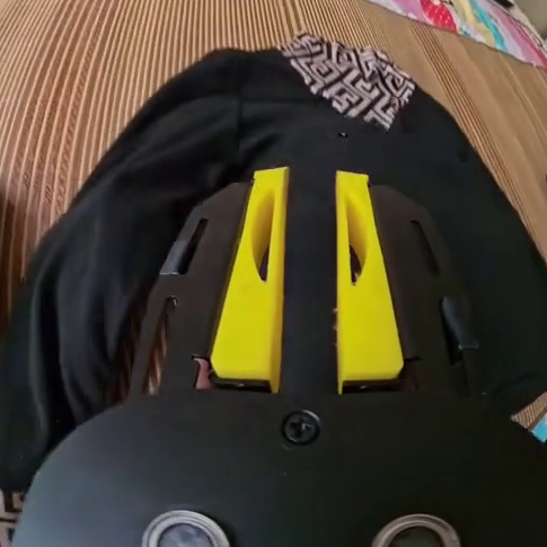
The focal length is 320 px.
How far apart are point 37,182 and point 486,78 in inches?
42.45

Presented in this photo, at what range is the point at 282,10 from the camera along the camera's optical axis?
48.6 centimetres

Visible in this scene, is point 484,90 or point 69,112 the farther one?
point 484,90

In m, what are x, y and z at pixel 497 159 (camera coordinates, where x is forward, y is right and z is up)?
(0.573, 0.511, 0.233)

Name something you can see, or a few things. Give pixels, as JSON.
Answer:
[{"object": "black long sleeve", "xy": [142, 214]}]

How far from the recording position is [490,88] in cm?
65.7

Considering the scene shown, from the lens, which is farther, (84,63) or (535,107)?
(535,107)

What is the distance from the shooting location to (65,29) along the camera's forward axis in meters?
0.35

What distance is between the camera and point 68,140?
13.24 inches

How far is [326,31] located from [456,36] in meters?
0.56

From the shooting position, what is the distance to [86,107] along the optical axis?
1.145 feet

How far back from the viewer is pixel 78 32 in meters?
0.36

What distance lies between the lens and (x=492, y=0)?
3.230ft

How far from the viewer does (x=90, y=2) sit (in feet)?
1.23

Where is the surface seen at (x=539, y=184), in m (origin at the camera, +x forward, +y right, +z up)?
(0.607, 0.677, 0.185)

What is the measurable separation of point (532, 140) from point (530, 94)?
0.30m

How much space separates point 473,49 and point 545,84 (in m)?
0.51
